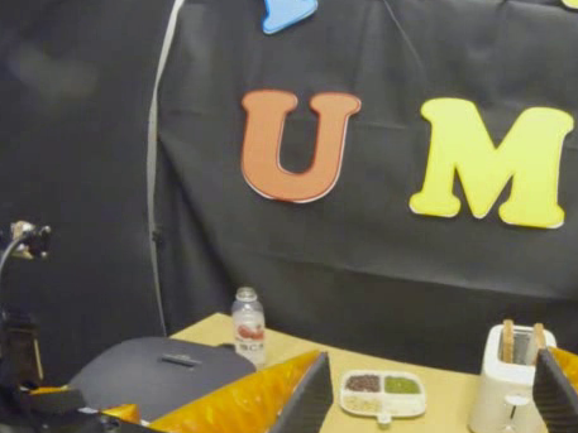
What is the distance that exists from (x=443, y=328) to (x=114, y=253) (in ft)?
2.892

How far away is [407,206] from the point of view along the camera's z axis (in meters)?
0.913

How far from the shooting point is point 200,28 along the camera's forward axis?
1120 mm

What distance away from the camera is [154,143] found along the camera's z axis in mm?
1172

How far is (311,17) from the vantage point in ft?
3.227

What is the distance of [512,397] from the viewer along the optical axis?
0.486 metres

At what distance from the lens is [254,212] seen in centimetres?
108.5

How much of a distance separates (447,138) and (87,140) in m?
0.934

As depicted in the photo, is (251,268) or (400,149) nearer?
(400,149)

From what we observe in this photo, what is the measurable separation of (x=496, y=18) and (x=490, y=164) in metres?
0.427

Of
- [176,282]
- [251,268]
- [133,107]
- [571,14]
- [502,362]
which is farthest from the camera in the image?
[176,282]

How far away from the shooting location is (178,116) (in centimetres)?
115.4

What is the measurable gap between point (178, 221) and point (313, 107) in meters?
0.548

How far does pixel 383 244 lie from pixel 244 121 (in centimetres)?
52.5

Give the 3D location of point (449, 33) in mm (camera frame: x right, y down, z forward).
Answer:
(360, -513, 840)

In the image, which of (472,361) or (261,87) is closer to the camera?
(472,361)

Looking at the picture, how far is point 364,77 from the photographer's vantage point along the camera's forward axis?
3.076ft

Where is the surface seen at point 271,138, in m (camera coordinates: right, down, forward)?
(-0.053, -0.227, 1.045)

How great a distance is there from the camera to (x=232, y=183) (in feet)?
3.637

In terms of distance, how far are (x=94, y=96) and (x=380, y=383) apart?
3.426 ft

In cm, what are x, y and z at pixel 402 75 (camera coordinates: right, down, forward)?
(25.9, -39.3, 90.6)

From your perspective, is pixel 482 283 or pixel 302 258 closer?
pixel 482 283

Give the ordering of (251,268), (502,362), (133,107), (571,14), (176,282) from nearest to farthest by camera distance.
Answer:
(502,362)
(571,14)
(133,107)
(251,268)
(176,282)
